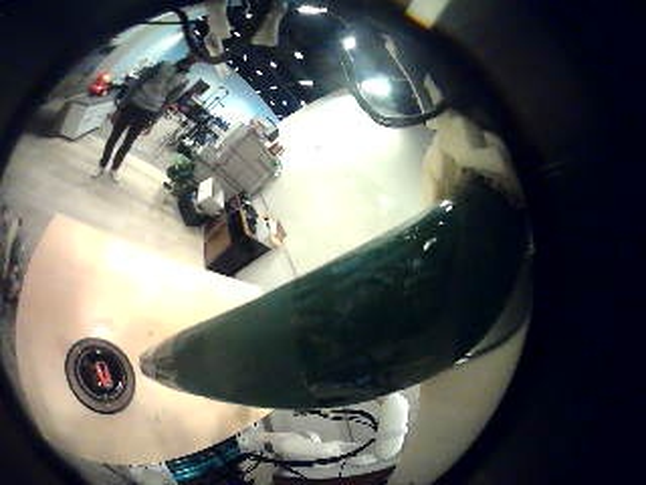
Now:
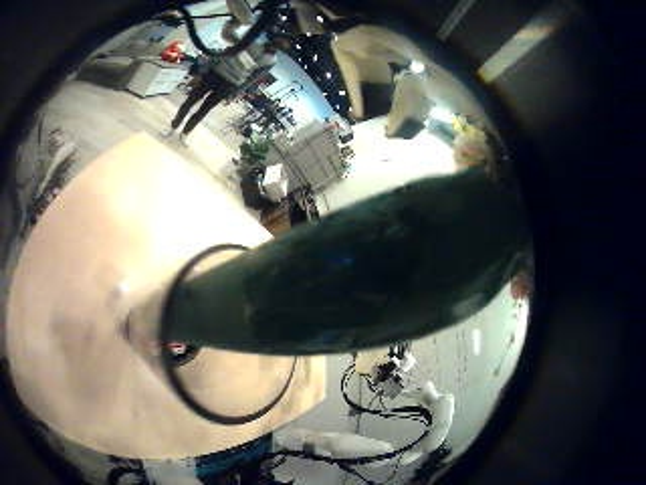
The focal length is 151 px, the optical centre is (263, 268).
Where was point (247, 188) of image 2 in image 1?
[185, 207]
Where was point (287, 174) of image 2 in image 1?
[221, 185]
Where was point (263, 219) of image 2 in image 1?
[206, 235]
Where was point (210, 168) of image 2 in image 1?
[145, 198]
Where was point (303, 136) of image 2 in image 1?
[228, 145]
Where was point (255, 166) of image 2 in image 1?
[186, 186]
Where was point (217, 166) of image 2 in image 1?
[150, 194]
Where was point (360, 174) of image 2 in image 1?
[292, 169]
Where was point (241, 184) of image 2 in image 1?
[179, 205]
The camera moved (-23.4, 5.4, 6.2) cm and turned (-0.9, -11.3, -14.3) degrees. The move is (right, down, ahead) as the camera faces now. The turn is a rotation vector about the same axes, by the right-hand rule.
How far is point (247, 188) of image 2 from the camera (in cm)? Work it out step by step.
Same point in image 1: (185, 207)
Lens distortion: too large to triangulate
Depth by eye ≈ 185.9 cm
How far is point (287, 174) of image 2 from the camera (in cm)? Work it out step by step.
Same point in image 1: (221, 185)
Lens distortion: too large to triangulate
Depth by eye ≈ 190.7 cm
